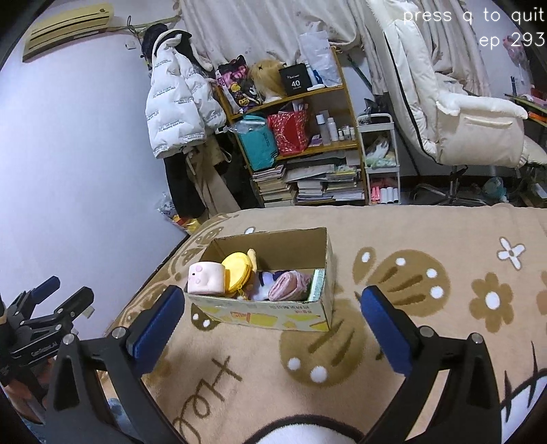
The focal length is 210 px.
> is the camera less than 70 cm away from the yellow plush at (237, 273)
Yes
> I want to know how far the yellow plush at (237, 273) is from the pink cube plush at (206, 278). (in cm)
5.8 cm
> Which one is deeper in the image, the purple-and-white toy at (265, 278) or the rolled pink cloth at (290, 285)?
The purple-and-white toy
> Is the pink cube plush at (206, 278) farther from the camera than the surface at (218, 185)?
No
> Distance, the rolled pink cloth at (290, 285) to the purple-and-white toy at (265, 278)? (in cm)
13.8 cm
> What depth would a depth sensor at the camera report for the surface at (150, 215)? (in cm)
129.1 cm
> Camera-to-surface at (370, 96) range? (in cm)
100.9 cm
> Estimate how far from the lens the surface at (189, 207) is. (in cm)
128.8 cm
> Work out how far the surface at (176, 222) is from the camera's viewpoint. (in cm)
132.8 cm
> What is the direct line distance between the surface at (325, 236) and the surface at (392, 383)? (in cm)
27.4 cm
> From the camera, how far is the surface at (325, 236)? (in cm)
36.5 cm
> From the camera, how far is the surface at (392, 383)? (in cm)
20.2 cm
